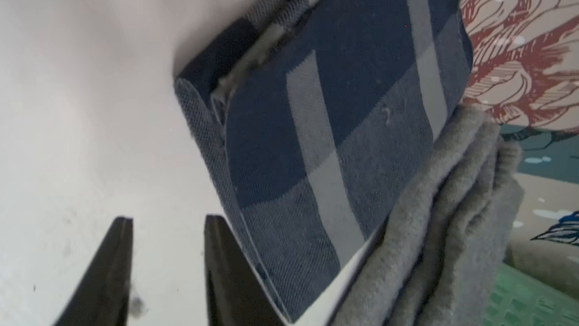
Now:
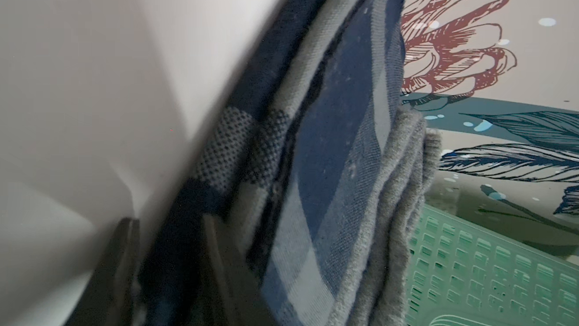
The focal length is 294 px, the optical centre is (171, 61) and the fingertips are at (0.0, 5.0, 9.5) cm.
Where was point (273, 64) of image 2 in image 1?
out of view
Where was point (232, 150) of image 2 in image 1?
[265, 9]
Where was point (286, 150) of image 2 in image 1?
[303, 18]
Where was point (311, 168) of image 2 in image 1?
[332, 66]
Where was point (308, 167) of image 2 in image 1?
[329, 62]
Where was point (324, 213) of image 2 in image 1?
[350, 130]
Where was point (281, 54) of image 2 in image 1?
out of view
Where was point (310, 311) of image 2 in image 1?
[334, 223]
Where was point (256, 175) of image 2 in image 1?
[278, 19]
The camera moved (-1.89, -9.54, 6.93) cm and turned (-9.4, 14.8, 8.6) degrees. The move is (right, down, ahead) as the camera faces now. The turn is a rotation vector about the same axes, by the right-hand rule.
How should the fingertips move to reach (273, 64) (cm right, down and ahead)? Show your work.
Match in image 1: out of view, so can't triangulate
Depth ~ 12.5 cm
Right of the camera = (x - centre x) * depth / focal length = (273 - 171) * 12.5 / 294 = 4.3 cm
Down from the camera = (y - centre y) * depth / focal length = (64 - 61) * 12.5 / 294 = 0.1 cm
From the fingertips = (right, down, depth) - fingertips = (4.3, 0.1, 12.5) - (0.0, 5.0, 9.5) = (4.3, -4.9, 3.0) cm
Between the fingers? no
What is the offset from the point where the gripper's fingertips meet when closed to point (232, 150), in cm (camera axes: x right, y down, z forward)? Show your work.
Match in image 1: (265, 9)
Lens distortion: small
Corrected for the turn = (265, 9) rotated by (9.4, -14.8, -8.6) degrees = (176, -47)
Parallax in y = -47 - 150 = -197 px
Pixels from centre = -47 - 61 = -108 px
Depth = (focal length * move down - pixels from centre * move ahead) / parallax = (294 * (-9.54) - (-108) * 6.93) / (-197) = (-2804.76 - (-748.44)) / (-197) = -2056.32 / (-197) = 10.4 cm
Right of the camera ~ 2.2 cm
Down from the camera ~ 3.0 cm
From the fingertips = (right, down, depth) - fingertips = (2.2, 3.0, 10.4) - (0.0, 5.0, 9.5) = (2.2, -2.0, 0.9) cm
Between the fingers? no
